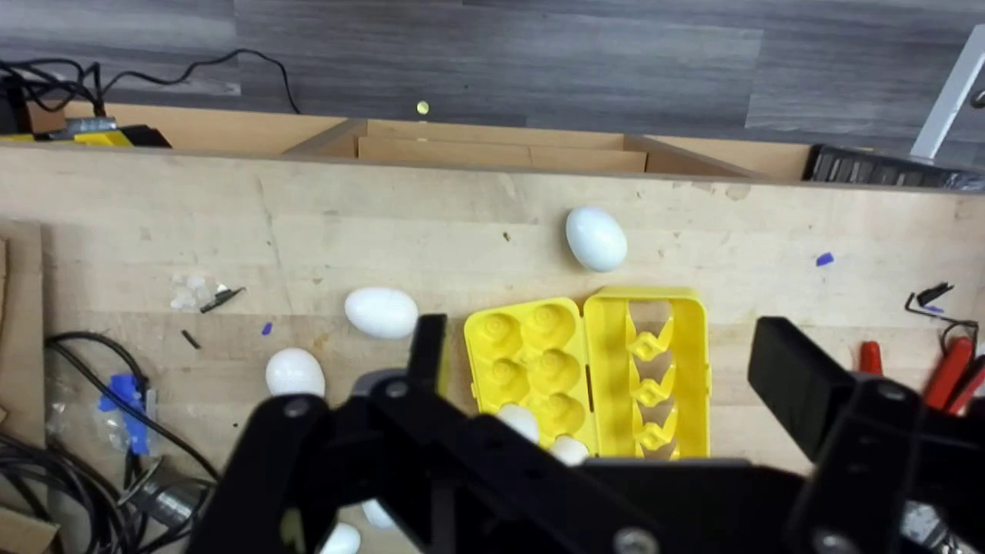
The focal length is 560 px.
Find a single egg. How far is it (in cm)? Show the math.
Pixel: (596, 239)
Opposite edges: (576, 208), (614, 268)
Span in pixels = √((614 - 576)² + (268 - 208)²) = 71 px
Physical span ≈ 6.1 cm
Distance = focal length · physical span / span in pixels = 560 · 6.1 / 71 = 48.1 cm
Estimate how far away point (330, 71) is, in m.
1.43
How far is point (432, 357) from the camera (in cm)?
12.9
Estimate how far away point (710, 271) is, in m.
0.53
